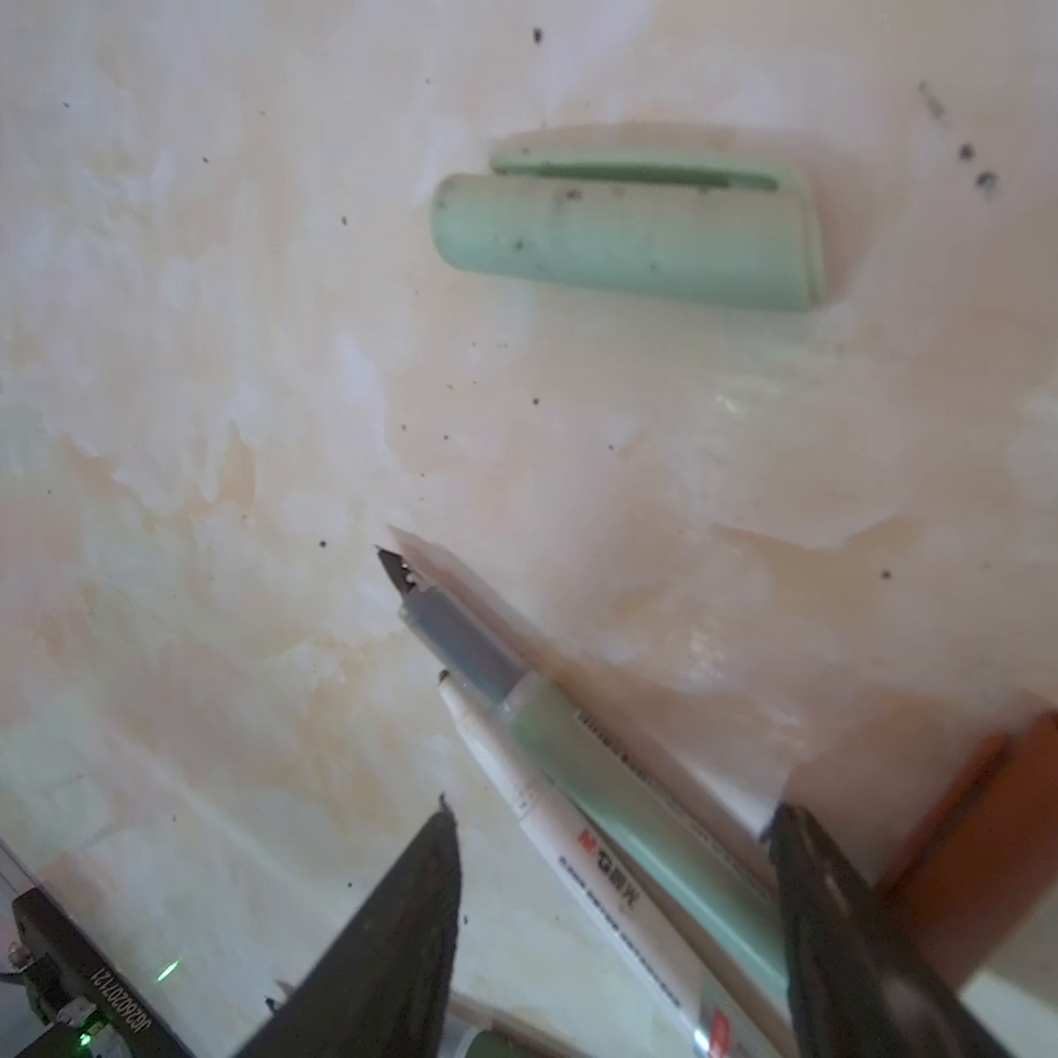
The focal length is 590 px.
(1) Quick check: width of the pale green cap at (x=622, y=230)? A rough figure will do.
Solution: 2 centimeters.
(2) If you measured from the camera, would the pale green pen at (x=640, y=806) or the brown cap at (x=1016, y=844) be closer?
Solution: The brown cap.
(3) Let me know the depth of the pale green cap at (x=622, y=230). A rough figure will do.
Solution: 8 centimeters.
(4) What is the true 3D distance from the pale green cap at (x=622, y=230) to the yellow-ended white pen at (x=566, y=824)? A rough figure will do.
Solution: 10 centimeters.
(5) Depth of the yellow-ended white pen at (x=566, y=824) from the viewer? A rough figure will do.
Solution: 11 centimeters.
